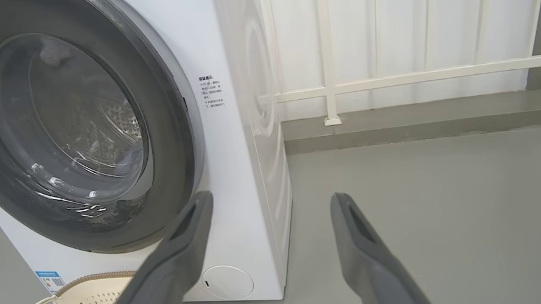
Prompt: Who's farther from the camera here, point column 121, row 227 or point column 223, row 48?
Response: point column 121, row 227

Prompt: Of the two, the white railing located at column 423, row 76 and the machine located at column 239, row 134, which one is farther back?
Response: the white railing

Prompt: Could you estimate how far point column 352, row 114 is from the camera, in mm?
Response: approximately 1242 mm

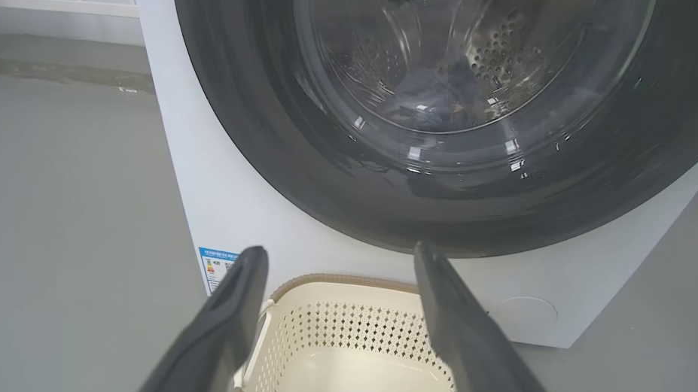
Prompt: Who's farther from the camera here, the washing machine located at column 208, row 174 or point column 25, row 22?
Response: point column 25, row 22

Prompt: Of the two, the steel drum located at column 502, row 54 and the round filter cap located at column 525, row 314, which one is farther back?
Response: the round filter cap

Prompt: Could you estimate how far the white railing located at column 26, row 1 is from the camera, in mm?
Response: approximately 985 mm

